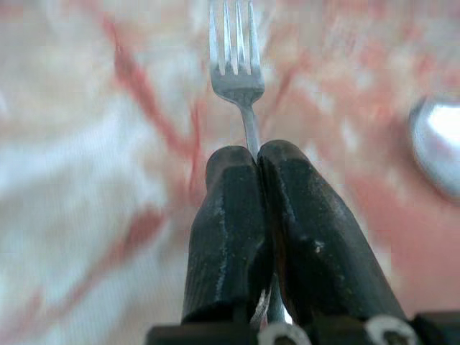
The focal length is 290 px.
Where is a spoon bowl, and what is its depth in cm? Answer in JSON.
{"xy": [438, 144], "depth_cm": 12.5}
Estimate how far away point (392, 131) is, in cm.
15.9
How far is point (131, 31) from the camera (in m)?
0.251
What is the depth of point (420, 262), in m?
0.111
